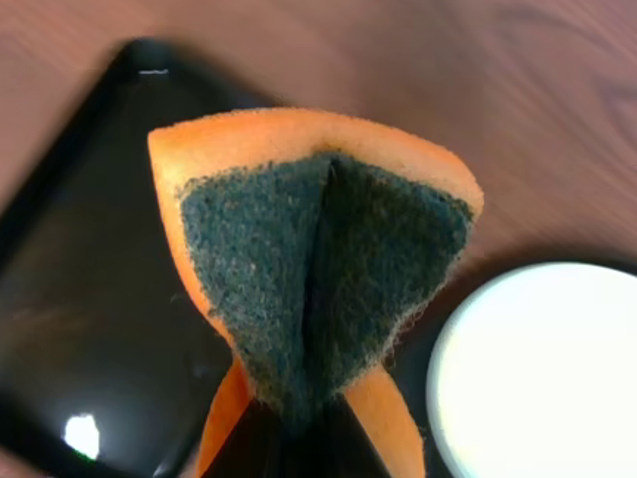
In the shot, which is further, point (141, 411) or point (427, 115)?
point (427, 115)

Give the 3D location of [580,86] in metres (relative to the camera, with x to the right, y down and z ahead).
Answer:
(0.219, -0.129, 0.408)

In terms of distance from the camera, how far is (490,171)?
38.8 cm

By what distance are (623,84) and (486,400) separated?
29.1cm

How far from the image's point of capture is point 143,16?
0.35 m

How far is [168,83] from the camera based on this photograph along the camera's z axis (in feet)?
1.15

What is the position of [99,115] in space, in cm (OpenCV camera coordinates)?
(-16.0, -9.0, 34.1)

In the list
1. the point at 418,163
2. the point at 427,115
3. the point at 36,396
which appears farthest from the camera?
the point at 427,115

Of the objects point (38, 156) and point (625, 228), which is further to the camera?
point (625, 228)

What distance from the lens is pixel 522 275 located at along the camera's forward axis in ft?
1.21

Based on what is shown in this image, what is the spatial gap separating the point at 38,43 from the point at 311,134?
1.179 feet

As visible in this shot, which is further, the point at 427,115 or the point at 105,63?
the point at 427,115

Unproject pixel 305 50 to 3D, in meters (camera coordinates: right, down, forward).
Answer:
(-0.011, -0.147, 0.373)

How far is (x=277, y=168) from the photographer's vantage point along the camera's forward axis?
0.07 metres

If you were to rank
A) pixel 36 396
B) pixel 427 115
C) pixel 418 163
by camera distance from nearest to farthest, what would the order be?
pixel 418 163 → pixel 36 396 → pixel 427 115

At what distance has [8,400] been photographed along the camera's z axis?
0.31 m

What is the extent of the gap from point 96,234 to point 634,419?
431 mm

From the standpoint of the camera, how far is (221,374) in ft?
1.11

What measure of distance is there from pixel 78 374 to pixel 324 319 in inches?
12.15

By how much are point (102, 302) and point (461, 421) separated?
0.905 ft

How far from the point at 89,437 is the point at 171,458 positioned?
58mm

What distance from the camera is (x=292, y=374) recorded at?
0.07m

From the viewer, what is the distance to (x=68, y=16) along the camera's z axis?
0.35 meters
